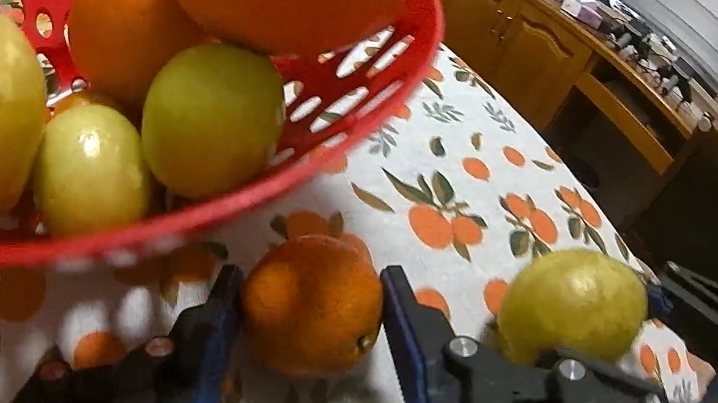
right or left: where does the small orange fruit at pixel <313, 295> have to go to get to the yellow-green fruit at pixel <581, 300>?

right

Is the small orange fruit at pixel <313, 295> too wide for a 2.5 centimeters grip?

Yes.

